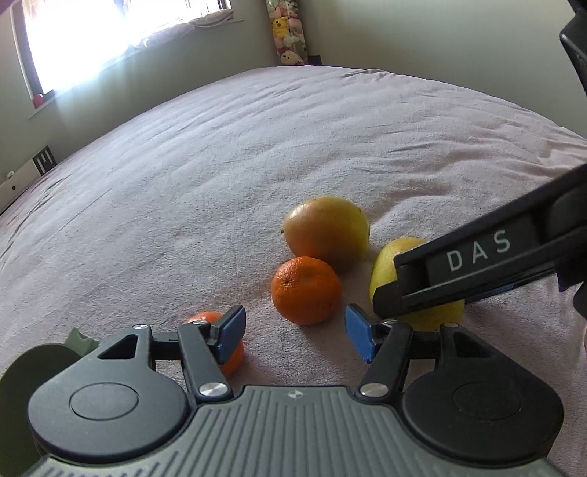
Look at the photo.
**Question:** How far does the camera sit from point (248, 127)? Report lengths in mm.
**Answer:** Around 503 mm.

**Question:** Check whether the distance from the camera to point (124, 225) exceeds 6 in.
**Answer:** yes

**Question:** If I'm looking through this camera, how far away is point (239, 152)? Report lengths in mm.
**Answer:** About 413 mm.

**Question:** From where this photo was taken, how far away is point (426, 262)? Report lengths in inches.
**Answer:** The camera is 3.1 in from point (426, 262).

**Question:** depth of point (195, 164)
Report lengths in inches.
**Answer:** Estimated at 16.4 in.

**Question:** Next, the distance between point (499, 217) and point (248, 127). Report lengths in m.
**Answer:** Roughly 0.526 m.

